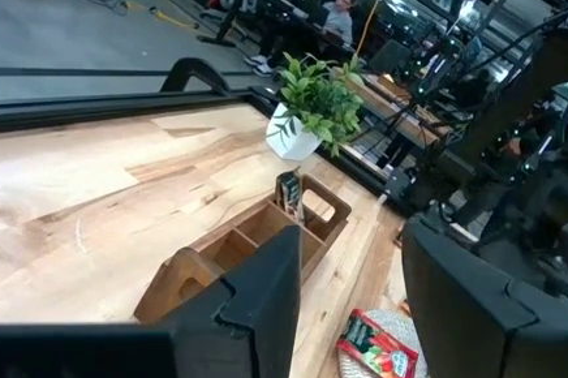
Please estimate the real-world length of the red sachet, taking its longest visible dimension. No need to be exact.
7 cm.
